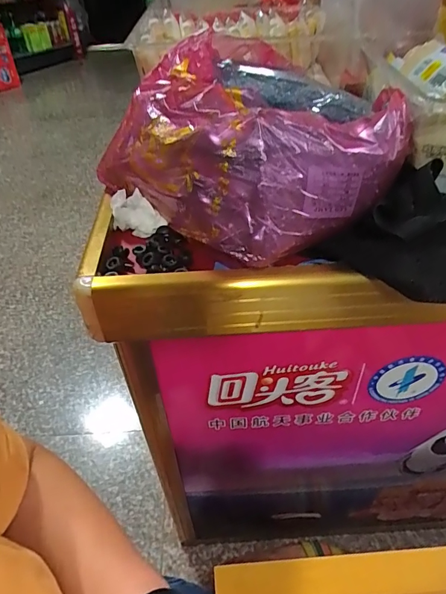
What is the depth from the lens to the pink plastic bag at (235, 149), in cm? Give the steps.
Opposite edges: (136, 88), (376, 200)
Actual size across the line of sight ≈ 27.5 cm
Apparent size = √((376 − 136)² + (200 − 88)²) = 265 px
Focal length ≈ 410 px
Depth = focal length × actual size ÷ apparent size = 410 × 27.5 ÷ 265 = 42.5 cm
